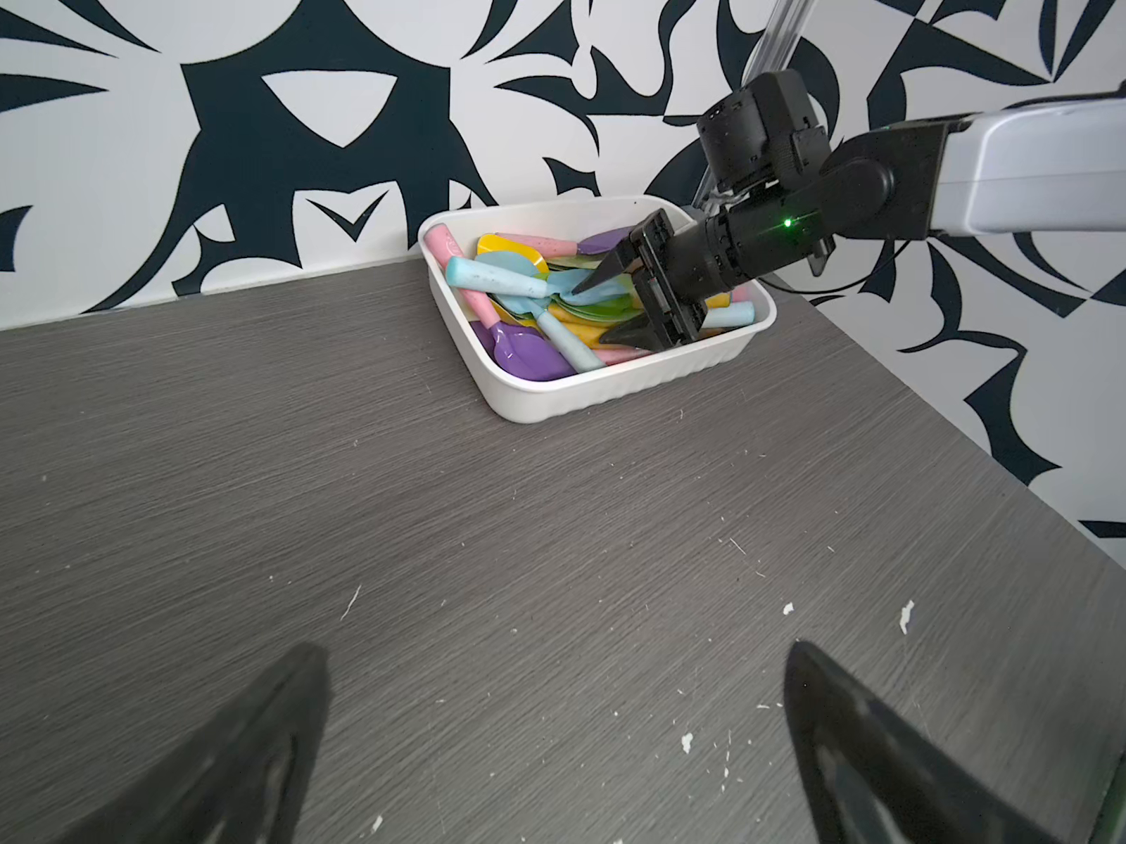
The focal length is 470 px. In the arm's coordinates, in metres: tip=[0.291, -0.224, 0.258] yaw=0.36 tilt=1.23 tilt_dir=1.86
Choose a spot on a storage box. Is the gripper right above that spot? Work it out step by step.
Storage box: at (519, 399)
Spot straight below the gripper: (462, 807)
Gap right in the image ≈ 0.016 m
Gap up in the image ≈ 0.248 m
Image right, in the arm's axes = (cos(yaw), sin(yaw)) = (cos(0.36), sin(0.36)) = (0.936, 0.352)
Image up, in the arm's axes = (-sin(yaw), cos(yaw)) = (-0.352, 0.936)
Move = gap right × image right + gap up × image up = 0.016 × (0.936, 0.352) + 0.248 × (-0.352, 0.936) = (-0.072, 0.238) m
New position = tip + move = (0.291, -0.224) + (-0.072, 0.238) = (0.219, 0.014) m
Length of the move = √((-0.072)² + 0.238²) = 0.249 m
Lined up (within 0.02 m)? 0.249 ≥ 0.02, so no
